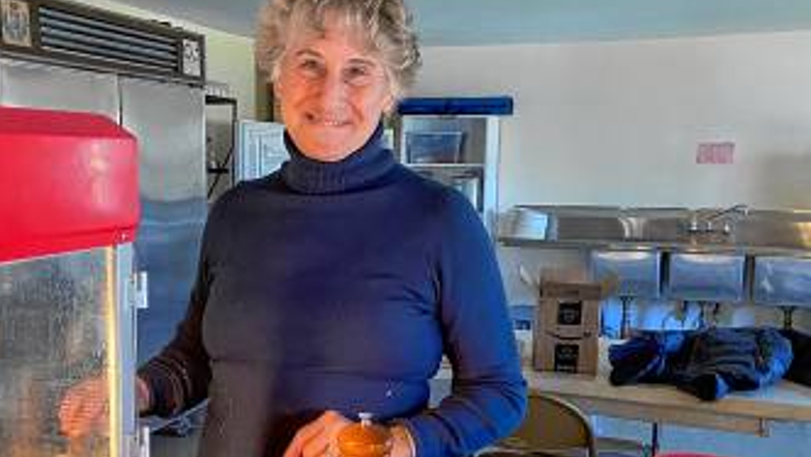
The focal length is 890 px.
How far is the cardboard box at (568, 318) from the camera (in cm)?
302.5
